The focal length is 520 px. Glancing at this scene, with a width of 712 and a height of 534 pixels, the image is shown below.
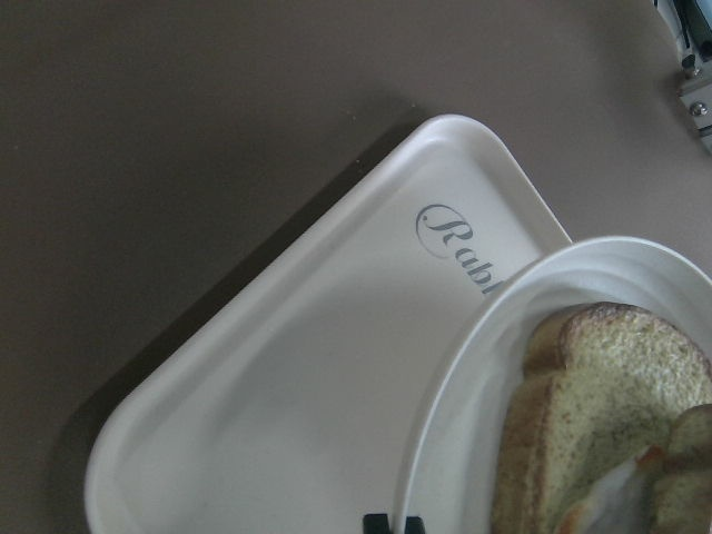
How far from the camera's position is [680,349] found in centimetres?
19.5

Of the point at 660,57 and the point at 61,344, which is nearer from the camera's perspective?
the point at 61,344

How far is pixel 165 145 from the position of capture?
17.8 centimetres

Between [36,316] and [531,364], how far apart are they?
0.161 metres

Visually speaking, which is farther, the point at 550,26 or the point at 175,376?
the point at 550,26

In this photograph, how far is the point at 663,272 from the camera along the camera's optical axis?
0.203 m

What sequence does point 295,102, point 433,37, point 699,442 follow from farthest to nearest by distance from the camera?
point 433,37
point 295,102
point 699,442

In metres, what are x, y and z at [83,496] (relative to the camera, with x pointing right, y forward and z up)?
(-0.078, 0.148, -0.065)

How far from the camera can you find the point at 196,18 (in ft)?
0.624

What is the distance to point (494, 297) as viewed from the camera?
0.177 m

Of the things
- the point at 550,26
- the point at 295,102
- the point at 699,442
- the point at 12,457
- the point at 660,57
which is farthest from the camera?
the point at 660,57

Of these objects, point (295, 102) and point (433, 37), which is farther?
point (433, 37)

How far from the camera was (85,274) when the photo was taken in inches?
6.28

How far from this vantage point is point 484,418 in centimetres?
17.8

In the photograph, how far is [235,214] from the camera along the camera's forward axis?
0.187 m

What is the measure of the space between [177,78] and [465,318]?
15.3 centimetres

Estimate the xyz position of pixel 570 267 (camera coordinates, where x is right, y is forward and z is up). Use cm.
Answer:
(7.7, 18.8, 0.1)

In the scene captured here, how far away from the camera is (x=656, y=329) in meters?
0.194

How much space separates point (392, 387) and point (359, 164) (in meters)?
0.093

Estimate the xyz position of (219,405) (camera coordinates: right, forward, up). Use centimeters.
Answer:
(-4.5, 17.1, -4.5)

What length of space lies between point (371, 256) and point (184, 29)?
109 mm

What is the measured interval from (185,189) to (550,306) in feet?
0.450

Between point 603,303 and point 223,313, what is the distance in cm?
13.5
